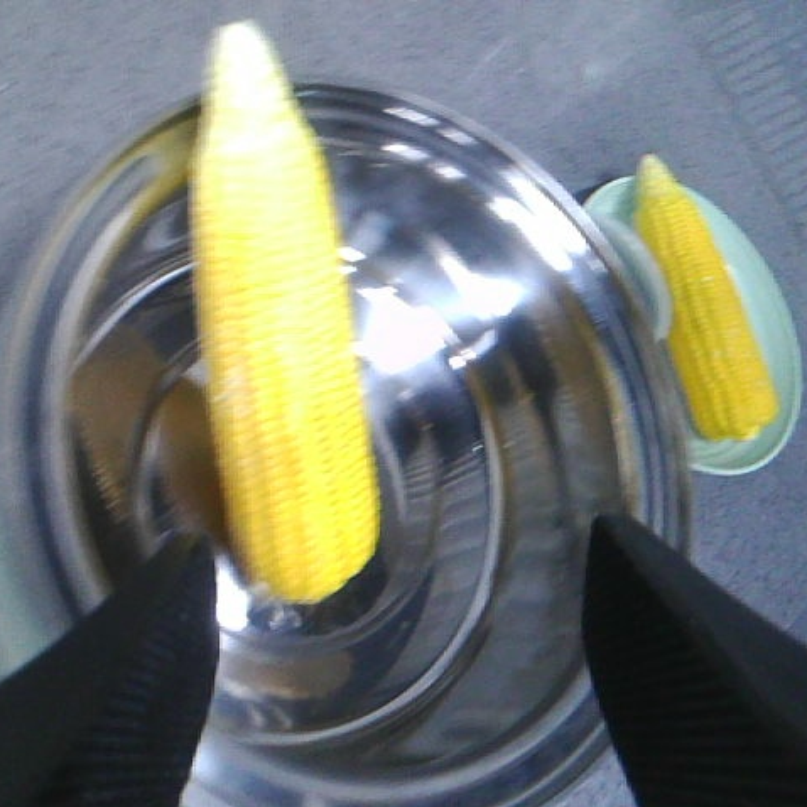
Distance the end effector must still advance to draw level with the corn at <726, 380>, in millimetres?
345 mm.
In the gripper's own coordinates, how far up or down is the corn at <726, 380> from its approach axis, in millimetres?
113 mm down.
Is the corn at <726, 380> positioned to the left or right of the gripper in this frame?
Right.
